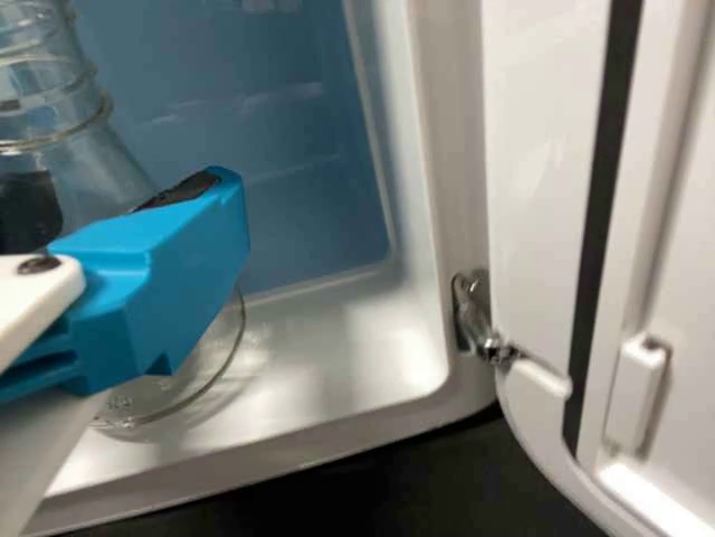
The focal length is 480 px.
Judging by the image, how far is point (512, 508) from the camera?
0.168 m

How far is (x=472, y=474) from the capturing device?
0.176 meters
